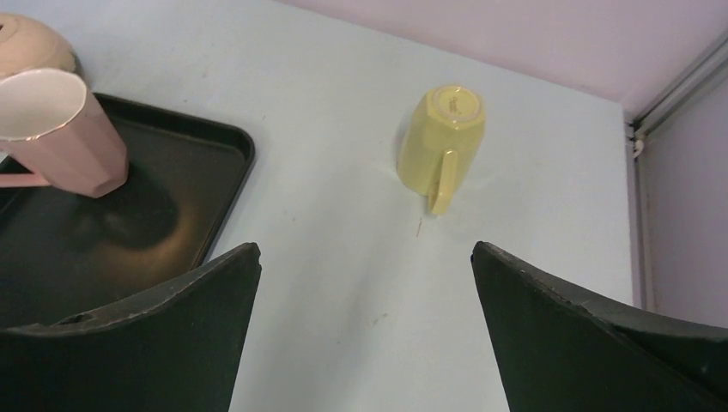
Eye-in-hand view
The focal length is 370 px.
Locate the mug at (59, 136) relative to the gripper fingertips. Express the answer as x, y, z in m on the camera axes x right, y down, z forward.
(-0.257, -0.076, 0.157)
